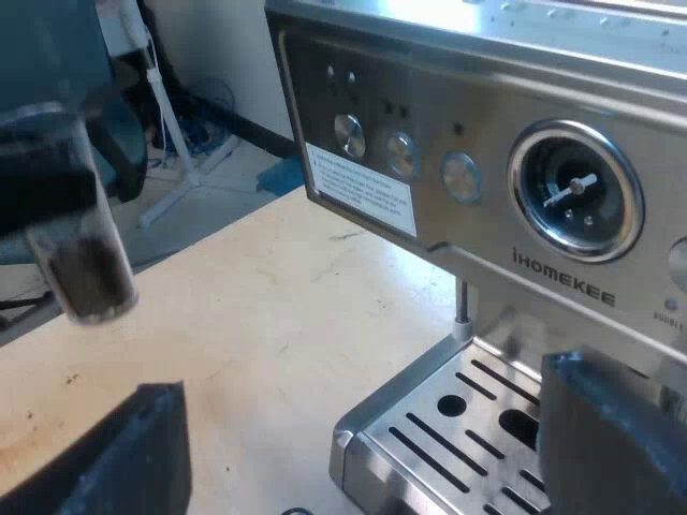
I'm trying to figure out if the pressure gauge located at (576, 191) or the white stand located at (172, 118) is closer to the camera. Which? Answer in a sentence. The pressure gauge is closer to the camera.
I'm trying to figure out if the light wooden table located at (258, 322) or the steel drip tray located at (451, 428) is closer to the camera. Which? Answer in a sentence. The steel drip tray is closer to the camera.
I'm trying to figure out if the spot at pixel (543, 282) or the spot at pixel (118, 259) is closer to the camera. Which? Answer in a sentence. The spot at pixel (543, 282) is closer to the camera.
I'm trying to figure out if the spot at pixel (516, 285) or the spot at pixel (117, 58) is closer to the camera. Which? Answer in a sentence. The spot at pixel (516, 285) is closer to the camera.
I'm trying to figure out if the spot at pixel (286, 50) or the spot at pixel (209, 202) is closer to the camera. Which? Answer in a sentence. The spot at pixel (286, 50) is closer to the camera.
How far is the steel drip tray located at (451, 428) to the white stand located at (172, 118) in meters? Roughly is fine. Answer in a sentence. The distance is about 1.89 m.
